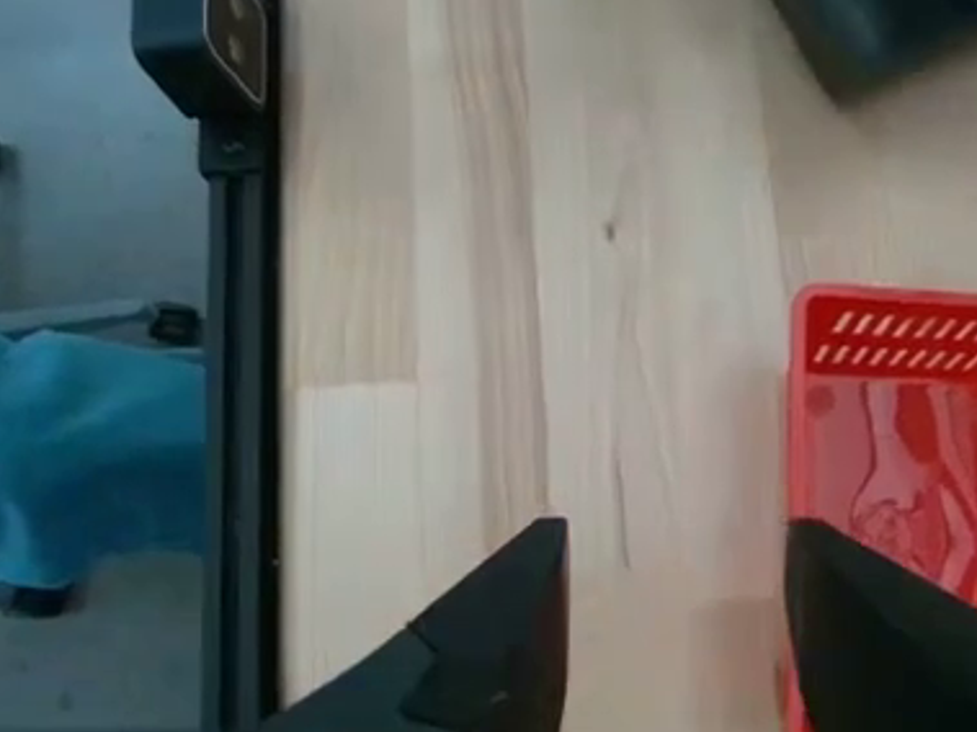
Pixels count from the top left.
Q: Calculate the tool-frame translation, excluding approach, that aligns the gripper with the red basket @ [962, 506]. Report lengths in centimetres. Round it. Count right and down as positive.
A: 12, 9
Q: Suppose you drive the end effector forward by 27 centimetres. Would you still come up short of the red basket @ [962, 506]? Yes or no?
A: No.
